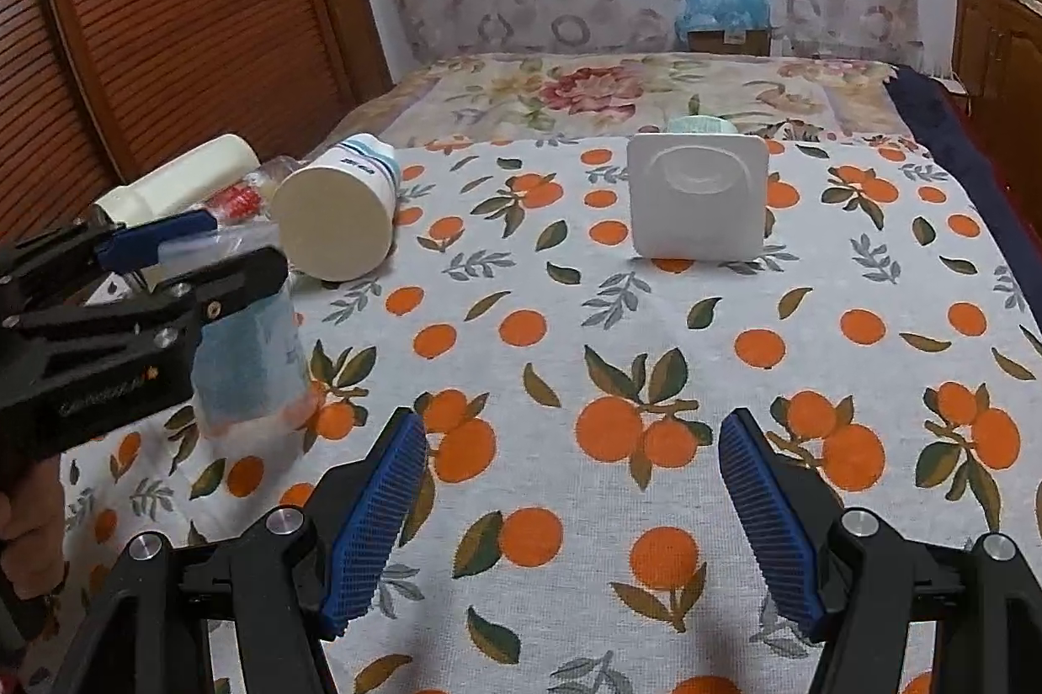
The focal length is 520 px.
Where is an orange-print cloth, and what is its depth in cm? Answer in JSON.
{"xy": [659, 391], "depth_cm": 19.1}
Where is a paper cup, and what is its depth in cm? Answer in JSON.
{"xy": [335, 218], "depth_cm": 25.3}
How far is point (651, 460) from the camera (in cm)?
17.0
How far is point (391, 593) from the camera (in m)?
0.142
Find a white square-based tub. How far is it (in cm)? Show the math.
Position in the image: (698, 203)
Opposite edges: (629, 188), (766, 190)
Size in pixels = √((766 - 629)² + (190 - 188)²) = 137 px
Physical size ≈ 6.3 cm
Depth = focal length × physical size / size in pixels = 520 × 6.3 / 137 = 23.9 cm
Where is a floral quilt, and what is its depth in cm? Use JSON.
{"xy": [617, 91], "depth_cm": 114.1}
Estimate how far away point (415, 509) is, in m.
0.167
